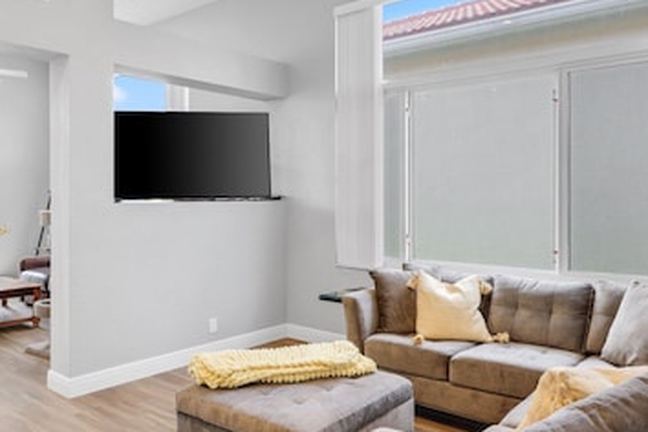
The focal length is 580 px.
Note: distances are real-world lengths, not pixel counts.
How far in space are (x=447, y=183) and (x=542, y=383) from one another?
2.79 m

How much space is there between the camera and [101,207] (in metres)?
3.84

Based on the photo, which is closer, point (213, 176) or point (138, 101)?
point (213, 176)

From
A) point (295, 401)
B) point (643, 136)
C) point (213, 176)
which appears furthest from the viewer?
point (213, 176)

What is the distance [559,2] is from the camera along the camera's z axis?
3.70m

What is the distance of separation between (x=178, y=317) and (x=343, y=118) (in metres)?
2.04

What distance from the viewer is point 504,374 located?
3.03 meters

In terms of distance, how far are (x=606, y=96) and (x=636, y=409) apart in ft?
8.70

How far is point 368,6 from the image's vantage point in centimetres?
452

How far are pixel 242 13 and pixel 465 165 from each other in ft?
9.15

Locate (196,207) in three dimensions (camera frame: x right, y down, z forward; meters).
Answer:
(-0.98, -0.07, 4.45)

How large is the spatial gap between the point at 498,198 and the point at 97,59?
114 inches

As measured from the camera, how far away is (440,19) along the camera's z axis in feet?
14.1

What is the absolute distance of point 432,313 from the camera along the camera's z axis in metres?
3.53

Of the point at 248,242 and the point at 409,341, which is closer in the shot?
the point at 409,341

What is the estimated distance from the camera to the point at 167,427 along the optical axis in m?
3.29

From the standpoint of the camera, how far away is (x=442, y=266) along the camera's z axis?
432 cm

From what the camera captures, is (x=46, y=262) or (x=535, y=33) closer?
(x=535, y=33)

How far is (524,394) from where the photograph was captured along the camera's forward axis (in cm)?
296

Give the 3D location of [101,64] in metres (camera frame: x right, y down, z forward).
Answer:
(-1.48, -1.01, 3.80)

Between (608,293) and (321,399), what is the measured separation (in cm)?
177

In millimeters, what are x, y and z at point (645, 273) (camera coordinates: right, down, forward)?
(1901, 338, 3434)

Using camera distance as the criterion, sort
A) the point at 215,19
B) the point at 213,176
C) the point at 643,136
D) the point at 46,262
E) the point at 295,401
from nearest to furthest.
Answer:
the point at 295,401, the point at 643,136, the point at 213,176, the point at 215,19, the point at 46,262
